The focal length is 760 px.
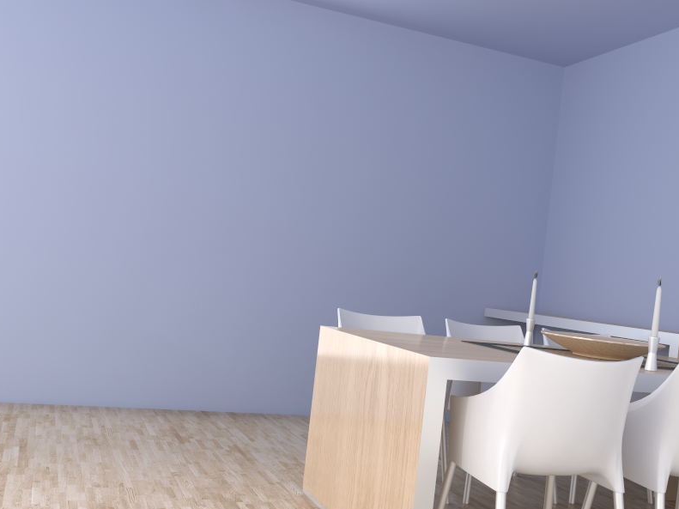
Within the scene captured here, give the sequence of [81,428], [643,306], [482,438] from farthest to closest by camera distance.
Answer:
[643,306], [81,428], [482,438]

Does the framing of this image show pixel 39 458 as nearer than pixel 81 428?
Yes

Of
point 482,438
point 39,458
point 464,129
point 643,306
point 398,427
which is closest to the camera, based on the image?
point 482,438

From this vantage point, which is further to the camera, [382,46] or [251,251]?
[382,46]

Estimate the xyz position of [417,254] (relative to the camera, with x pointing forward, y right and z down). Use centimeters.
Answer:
(534, 55, 0)

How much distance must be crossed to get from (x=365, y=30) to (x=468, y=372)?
3379 millimetres

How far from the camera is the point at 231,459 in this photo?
12.0 ft

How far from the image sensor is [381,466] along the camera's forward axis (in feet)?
8.40

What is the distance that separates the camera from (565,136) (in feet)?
18.6

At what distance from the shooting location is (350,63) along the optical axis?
515 centimetres

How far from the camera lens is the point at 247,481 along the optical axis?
10.8ft

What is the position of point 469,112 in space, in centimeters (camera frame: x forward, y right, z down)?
(548, 93, -102)

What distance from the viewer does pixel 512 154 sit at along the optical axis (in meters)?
5.61

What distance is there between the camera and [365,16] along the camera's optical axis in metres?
5.15

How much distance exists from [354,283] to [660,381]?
272 centimetres

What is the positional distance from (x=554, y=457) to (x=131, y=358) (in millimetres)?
3077

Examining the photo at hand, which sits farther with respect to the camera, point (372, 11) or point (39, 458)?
point (372, 11)

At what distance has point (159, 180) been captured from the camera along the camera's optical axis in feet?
15.4

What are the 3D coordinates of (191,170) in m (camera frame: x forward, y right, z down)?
(4.77, -0.92, -0.53)

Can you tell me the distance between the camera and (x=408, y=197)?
17.4ft

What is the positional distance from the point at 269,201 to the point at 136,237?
34.5 inches

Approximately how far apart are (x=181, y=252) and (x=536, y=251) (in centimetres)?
263

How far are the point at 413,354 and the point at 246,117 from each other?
2853 mm
